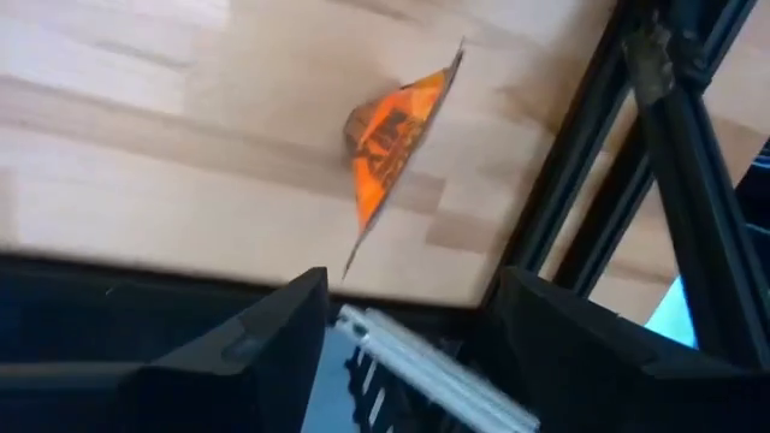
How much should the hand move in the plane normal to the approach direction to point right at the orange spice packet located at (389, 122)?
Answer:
left: 8 millimetres, then up: 32 millimetres
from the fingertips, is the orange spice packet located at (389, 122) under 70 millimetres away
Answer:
no
